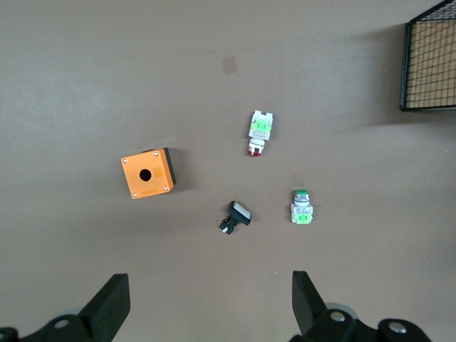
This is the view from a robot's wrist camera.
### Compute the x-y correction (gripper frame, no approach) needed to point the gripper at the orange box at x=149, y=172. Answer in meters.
0.135 meters left; 0.035 meters up.

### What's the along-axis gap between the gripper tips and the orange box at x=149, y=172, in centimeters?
Approximately 33.8 centimeters.

